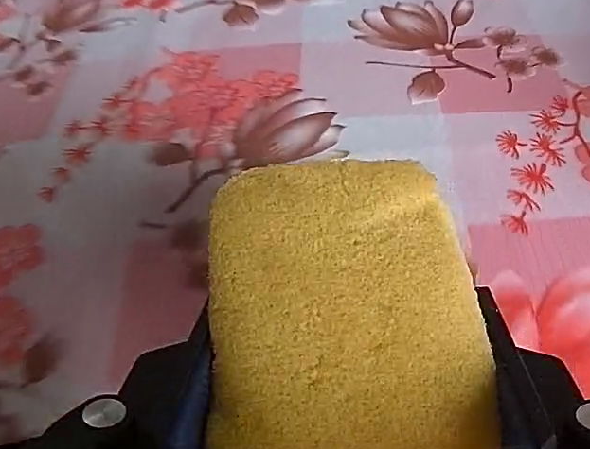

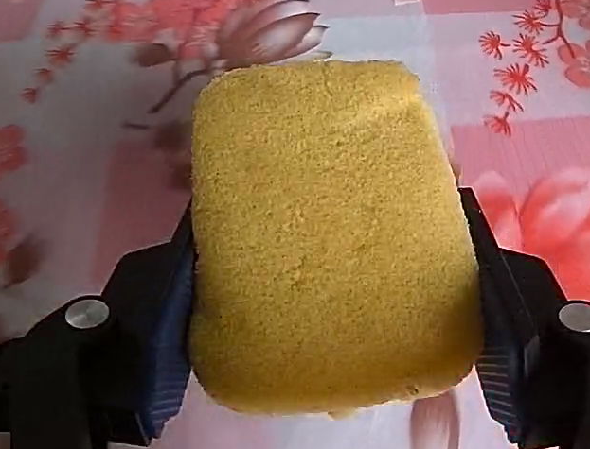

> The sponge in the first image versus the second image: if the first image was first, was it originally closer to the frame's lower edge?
Yes.
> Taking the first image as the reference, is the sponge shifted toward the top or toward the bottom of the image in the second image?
Toward the top.
